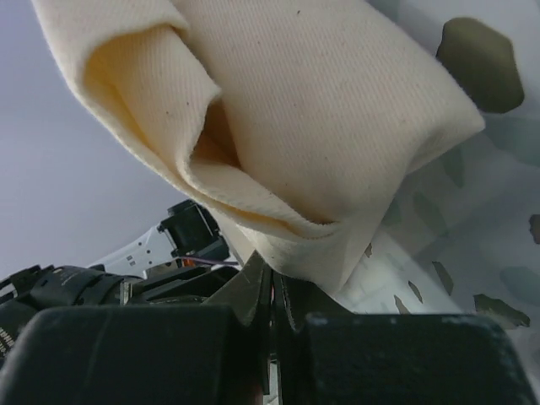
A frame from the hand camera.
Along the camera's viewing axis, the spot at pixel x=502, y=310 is 3.6 inches out.
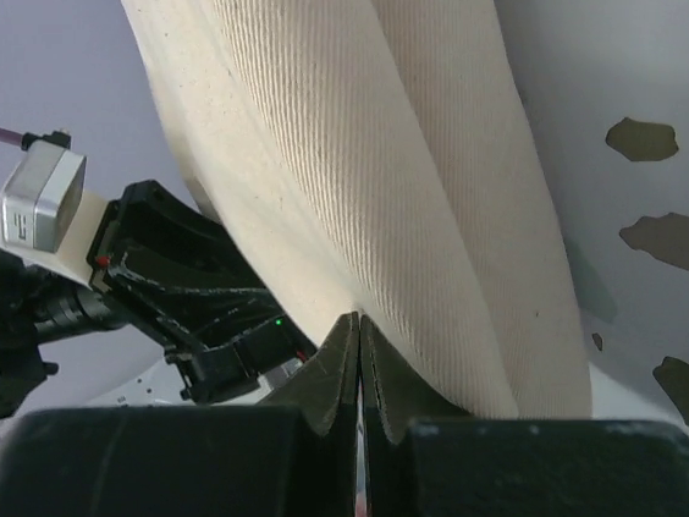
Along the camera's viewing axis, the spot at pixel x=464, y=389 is 3.5 inches out.
